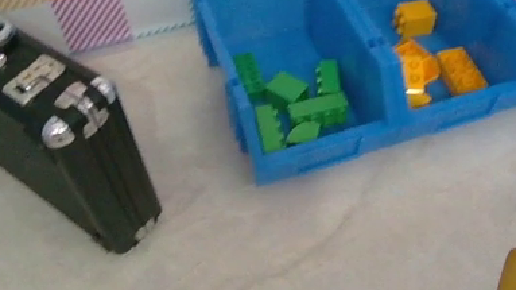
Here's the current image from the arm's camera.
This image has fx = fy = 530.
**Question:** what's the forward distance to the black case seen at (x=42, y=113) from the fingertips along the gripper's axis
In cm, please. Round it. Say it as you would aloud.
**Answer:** Twenty-five centimetres.

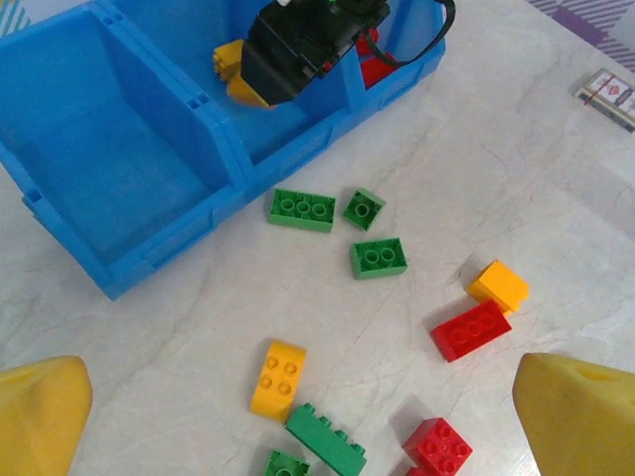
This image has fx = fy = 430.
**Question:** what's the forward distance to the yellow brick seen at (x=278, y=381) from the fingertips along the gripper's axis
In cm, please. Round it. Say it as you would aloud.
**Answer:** Nineteen centimetres.

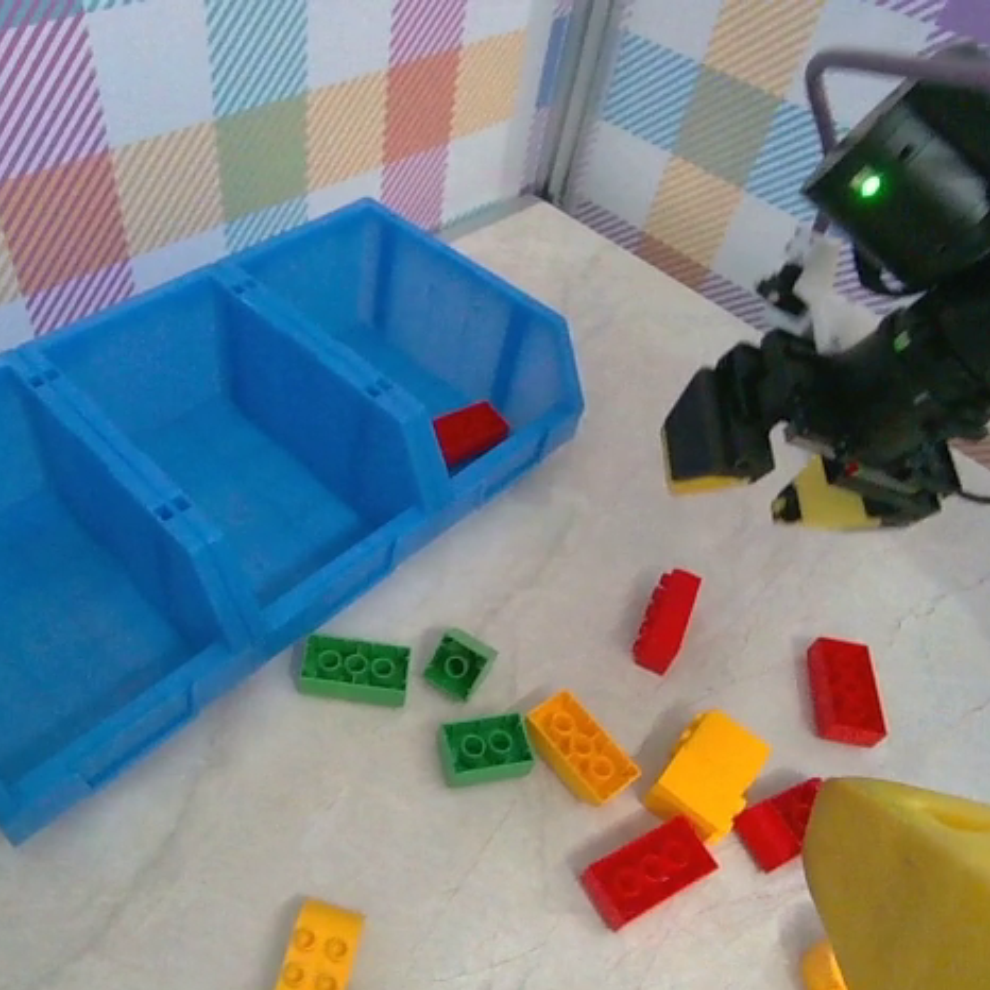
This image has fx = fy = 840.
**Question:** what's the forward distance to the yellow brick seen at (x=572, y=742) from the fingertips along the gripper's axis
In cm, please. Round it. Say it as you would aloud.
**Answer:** Thirty centimetres.

